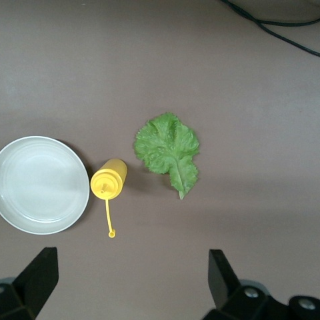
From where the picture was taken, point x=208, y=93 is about 507 mm away.
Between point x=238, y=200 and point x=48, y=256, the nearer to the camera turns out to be point x=48, y=256.
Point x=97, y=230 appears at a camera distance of 537 mm.
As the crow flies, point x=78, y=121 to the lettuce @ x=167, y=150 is 186 mm.
